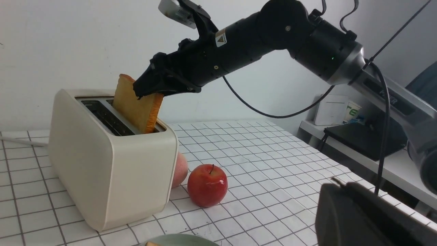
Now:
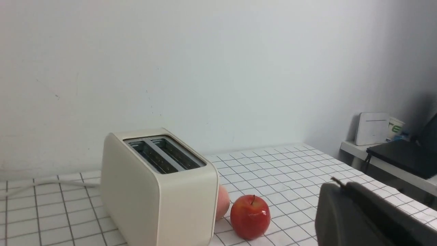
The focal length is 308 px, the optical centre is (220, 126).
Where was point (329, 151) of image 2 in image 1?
[289, 128]
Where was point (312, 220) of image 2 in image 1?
[268, 192]
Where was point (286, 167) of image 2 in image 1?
[247, 141]
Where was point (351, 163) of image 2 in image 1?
[308, 141]
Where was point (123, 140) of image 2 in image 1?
[76, 98]
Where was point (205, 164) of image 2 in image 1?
[164, 129]
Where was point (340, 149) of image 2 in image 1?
[300, 128]
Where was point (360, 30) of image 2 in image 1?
[331, 10]
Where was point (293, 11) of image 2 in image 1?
out of view
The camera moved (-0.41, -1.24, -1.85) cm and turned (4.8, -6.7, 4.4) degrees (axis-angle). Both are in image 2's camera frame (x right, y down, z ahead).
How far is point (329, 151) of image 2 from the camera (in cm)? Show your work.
Match in image 1: (289, 128)
Lens distortion: small
Corrected for the turn = (289, 128) rotated by (-4.8, 6.7, -4.4) degrees = (329, 147)
Parallax in y = 147 - 151 = -4 px, too small to triangulate
Depth by eye: about 131.8 cm
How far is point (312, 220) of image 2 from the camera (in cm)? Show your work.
Match in image 1: (268, 192)
Lens distortion: small
Corrected for the turn = (268, 192) rotated by (-4.8, 6.7, -4.4) degrees = (313, 216)
Parallax in y = 216 - 220 = -4 px, too small to triangulate
Depth by eye: about 71.2 cm
